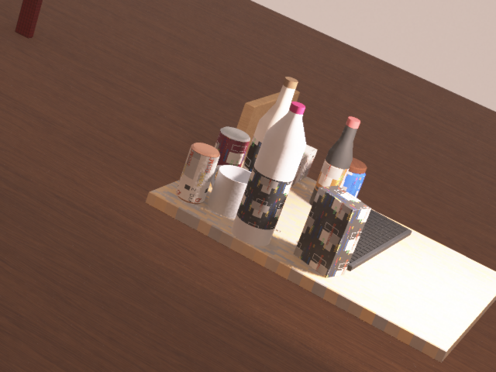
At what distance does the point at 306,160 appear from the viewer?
2.815 meters

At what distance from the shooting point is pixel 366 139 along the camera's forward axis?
5.644 m

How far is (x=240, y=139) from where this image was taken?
265.2 cm

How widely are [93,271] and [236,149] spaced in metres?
1.029

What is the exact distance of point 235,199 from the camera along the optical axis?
248.6cm

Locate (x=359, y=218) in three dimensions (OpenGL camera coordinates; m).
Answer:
(0.231, -0.066, -2.357)

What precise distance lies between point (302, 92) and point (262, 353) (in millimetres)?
2802

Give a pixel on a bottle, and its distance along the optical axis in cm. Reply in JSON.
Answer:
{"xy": [271, 179], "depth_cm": 235.7}

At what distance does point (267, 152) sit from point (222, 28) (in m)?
4.416

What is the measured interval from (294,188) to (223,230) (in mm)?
405

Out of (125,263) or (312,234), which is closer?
(312,234)

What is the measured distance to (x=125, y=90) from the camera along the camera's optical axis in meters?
5.135

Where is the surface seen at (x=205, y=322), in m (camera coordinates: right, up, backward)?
(-0.128, -0.413, -3.455)

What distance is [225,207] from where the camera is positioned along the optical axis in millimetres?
2494

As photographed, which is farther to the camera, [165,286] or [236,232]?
[165,286]

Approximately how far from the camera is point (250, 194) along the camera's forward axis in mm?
2387

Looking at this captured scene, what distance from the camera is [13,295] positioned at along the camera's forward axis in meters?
3.237

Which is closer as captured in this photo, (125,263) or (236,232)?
(236,232)
